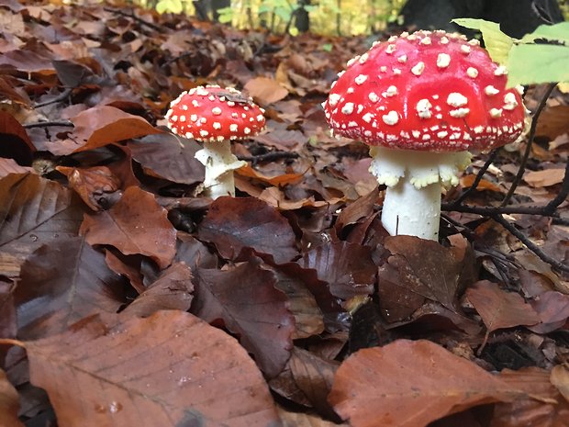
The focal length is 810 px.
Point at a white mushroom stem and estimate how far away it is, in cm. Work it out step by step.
Position in the image: (415, 187)
Edge pixels: (400, 233), (427, 151)
Size in the image = sqrt((427 - 400)**2 + (233 - 151)**2) = 86 px
True size ~ 5.1 cm
Distance from the camera = focal length * true size / size in the image = 810 * 5.1 / 86 = 48.0 cm
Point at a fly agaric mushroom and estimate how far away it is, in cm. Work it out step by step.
Position in the image: (422, 118)
Edge pixels: (385, 229), (451, 34)
Size in the image = sqrt((451 - 385)**2 + (229 - 34)**2) = 206 px
True size ~ 10.8 cm
Distance from the camera = focal length * true size / size in the image = 810 * 10.8 / 206 = 42.5 cm
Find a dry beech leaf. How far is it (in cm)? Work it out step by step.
Position in the image: (248, 310)
Edge pixels: (201, 268), (289, 356)
Size in the image = sqrt((289 - 201)**2 + (356 - 268)**2) = 124 px
True size ~ 5.8 cm
Distance from the camera = focal length * true size / size in the image = 810 * 5.8 / 124 = 37.9 cm
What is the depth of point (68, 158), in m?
0.51
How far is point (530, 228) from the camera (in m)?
0.58
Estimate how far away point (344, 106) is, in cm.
43.3
